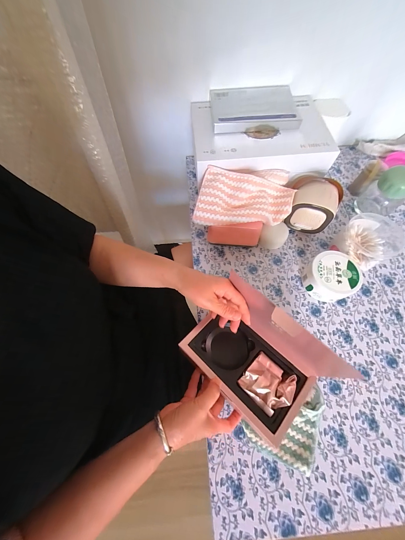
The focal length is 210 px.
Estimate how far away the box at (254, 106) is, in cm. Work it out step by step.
Edges: (210, 112), (296, 107)
Physical size ≈ 18.6 cm
Apparent size = sqrt((296 - 210)^2 + (112 - 107)^2) = 86 px
Distance = focal length * physical size / apparent size = 210 * 18.6 / 86 = 45.4 cm
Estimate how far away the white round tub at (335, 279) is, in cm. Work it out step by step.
Edges: (301, 276), (363, 276)
Physical size ≈ 12.5 cm
Apparent size = 363 - 301 = 62 px
Distance = focal length * physical size / apparent size = 210 * 12.5 / 62 = 42.3 cm
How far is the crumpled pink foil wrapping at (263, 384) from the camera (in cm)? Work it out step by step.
Edges: (247, 368), (291, 403)
Physical size ≈ 8.8 cm
Apparent size = sqrt((291 - 247)^2 + (403 - 368)^2) = 56 px
Distance = focal length * physical size / apparent size = 210 * 8.8 / 56 = 33.0 cm
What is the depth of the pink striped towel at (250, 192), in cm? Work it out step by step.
Edges: (198, 195), (292, 202)
Physical size ≈ 19.7 cm
Apparent size = sqrt((292 - 198)^2 + (202 - 195)^2) = 94 px
Distance = focal length * physical size / apparent size = 210 * 19.7 / 94 = 44.0 cm
